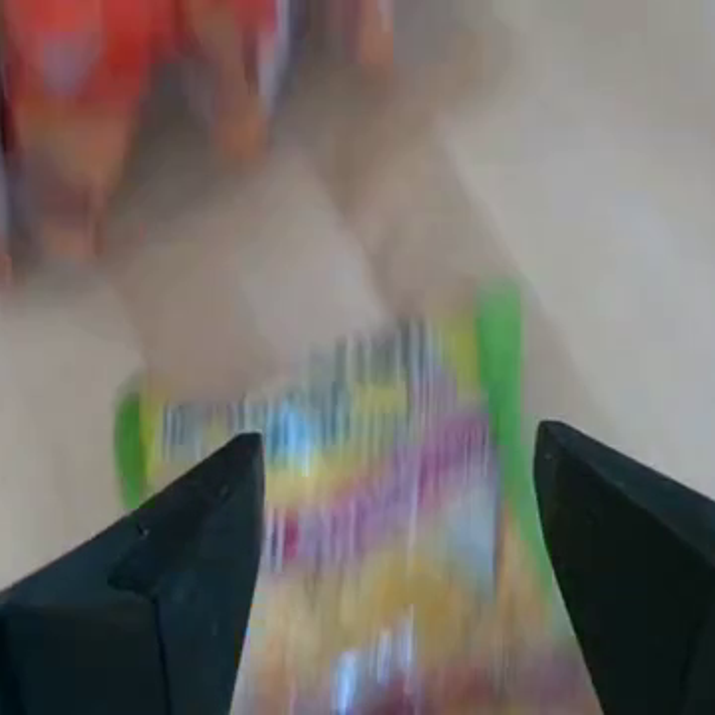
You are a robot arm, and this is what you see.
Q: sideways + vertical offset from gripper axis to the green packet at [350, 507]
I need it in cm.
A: 0.5 centimeters to the left, 3.8 centimeters down
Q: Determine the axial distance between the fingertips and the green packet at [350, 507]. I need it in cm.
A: Roughly 4.3 centimeters
